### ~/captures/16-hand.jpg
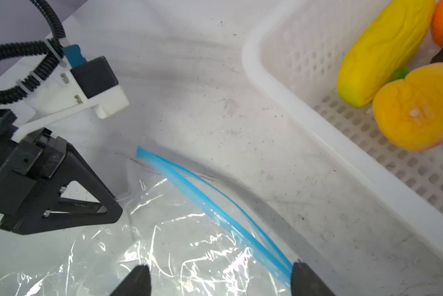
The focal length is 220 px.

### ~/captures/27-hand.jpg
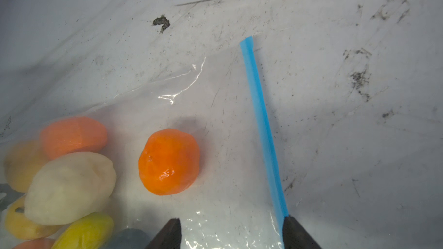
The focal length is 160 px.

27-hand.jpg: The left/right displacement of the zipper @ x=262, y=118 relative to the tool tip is 4 cm right.
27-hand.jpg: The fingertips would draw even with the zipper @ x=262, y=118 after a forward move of 9 cm.
